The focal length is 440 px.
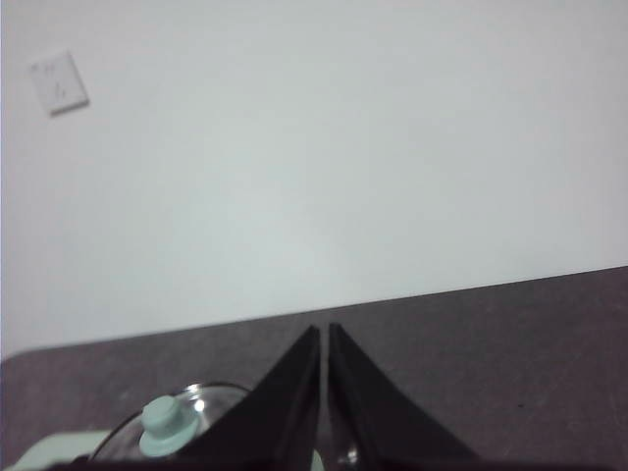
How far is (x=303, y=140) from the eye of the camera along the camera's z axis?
2.426 ft

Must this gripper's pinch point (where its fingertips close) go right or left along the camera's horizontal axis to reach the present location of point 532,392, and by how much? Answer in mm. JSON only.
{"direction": "right", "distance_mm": 248}

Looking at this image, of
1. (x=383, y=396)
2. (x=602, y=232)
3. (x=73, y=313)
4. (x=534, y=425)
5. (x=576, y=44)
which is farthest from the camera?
(x=73, y=313)

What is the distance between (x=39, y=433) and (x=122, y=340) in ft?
0.831

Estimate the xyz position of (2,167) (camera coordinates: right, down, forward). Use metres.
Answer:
(-0.608, -0.127, 0.844)

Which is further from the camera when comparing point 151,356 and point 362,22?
point 151,356

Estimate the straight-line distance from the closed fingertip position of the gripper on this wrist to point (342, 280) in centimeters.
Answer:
69.8

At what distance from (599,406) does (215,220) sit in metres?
0.636

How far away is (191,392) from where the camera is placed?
43.2 centimetres

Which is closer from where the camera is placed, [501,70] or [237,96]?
[501,70]

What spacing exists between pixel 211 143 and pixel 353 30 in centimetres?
29.8

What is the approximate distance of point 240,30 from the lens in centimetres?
69.7

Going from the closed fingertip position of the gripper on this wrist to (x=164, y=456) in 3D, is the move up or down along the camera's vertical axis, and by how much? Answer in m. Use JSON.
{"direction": "down", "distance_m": 0.141}

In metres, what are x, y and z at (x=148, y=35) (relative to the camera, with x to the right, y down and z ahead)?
(-0.280, -0.321, 0.720)

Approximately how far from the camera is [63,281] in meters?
0.913

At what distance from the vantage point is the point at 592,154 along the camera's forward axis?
67.8 centimetres

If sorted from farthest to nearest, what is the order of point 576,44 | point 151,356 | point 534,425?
point 151,356 > point 576,44 > point 534,425

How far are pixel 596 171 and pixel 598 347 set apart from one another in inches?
10.96

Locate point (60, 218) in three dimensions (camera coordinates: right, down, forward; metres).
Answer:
(-0.508, -0.031, 0.864)

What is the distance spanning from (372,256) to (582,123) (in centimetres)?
38.5

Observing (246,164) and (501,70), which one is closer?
(501,70)

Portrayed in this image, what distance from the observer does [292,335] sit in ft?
2.558

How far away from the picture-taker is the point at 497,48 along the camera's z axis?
25.57 inches

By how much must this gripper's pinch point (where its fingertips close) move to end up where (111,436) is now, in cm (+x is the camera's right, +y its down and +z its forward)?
(-18.9, 15.2, 27.5)

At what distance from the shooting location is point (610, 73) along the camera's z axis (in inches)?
25.05

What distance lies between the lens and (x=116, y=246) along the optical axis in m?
0.867

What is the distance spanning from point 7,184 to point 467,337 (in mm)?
882
